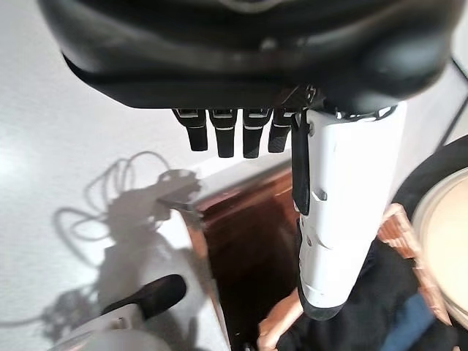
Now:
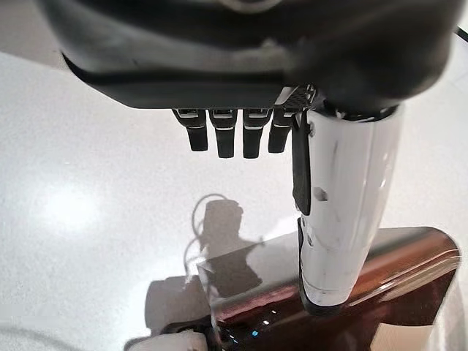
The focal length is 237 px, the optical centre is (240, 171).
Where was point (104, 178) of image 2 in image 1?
[48, 104]
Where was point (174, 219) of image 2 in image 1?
[136, 144]
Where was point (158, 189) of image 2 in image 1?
[114, 116]
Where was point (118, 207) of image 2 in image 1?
[73, 134]
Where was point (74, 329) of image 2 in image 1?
[52, 250]
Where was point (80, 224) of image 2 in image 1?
[32, 153]
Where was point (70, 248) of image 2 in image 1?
[27, 178]
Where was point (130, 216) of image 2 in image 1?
[88, 143]
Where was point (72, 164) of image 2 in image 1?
[3, 88]
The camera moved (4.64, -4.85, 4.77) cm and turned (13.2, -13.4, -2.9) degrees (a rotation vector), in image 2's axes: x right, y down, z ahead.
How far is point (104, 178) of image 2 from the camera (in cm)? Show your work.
Match in image 1: (48, 104)
Lens distortion: small
Corrected for the turn = (48, 104) rotated by (-13.2, 13.4, 2.9) degrees = (133, 159)
Parallax in x = 133 − 104 = 29 px
Pixels from centre = 133 − 240 = -107 px
Depth = (focal length × move right − pixels from centre × move ahead) ÷ parallax = (237 × 4.64 − (-107) × 4.77) ÷ 29 = (1099.68 − (-510.39)) ÷ 29 = 1610.07 ÷ 29 = 55.5 cm
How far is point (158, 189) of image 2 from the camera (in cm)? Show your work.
Match in image 1: (114, 116)
Lens distortion: small
Corrected for the turn = (114, 116) rotated by (-13.2, 13.4, 2.9) degrees = (182, 170)
Parallax in x = 182 − 158 = 24 px
Pixels from centre = 182 − 240 = -58 px
Depth = (focal length × move right − pixels from centre × move ahead) ÷ parallax = (237 × 4.64 − (-58) × 4.77) ÷ 24 = (1099.68 − (-276.66)) ÷ 24 = 1376.34 ÷ 24 = 57.3 cm
